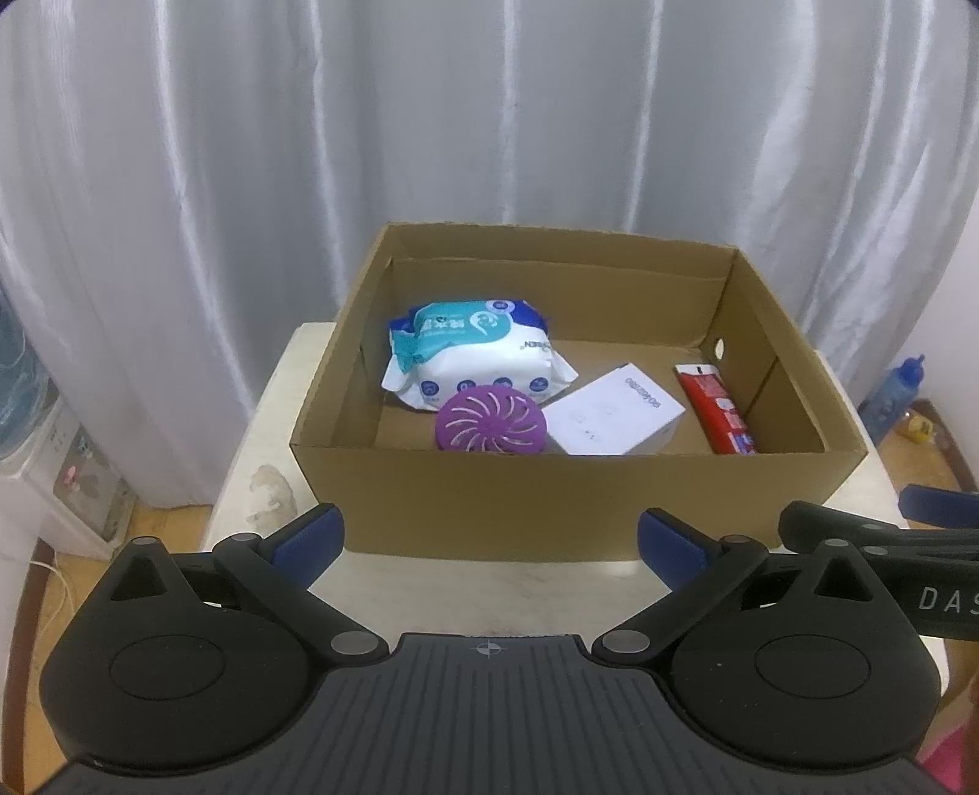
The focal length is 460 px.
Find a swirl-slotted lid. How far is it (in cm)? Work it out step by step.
Pixel: (491, 422)
Endpoints: (436, 416), (546, 422)
Span in the image = √((546 − 436)² + (422 − 416)²) = 110 px
True span ≈ 6.5 cm
Depth = focal length × true span ÷ span in the image = 460 × 6.5 ÷ 110 = 27.2 cm
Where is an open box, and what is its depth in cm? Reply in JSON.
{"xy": [576, 496], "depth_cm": 20.4}
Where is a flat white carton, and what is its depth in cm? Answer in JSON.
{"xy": [615, 416], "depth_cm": 29.2}
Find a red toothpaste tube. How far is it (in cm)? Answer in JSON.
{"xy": [716, 407], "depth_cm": 32.6}
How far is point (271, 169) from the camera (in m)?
0.41
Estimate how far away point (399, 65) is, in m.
0.33
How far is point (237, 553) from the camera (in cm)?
8.1
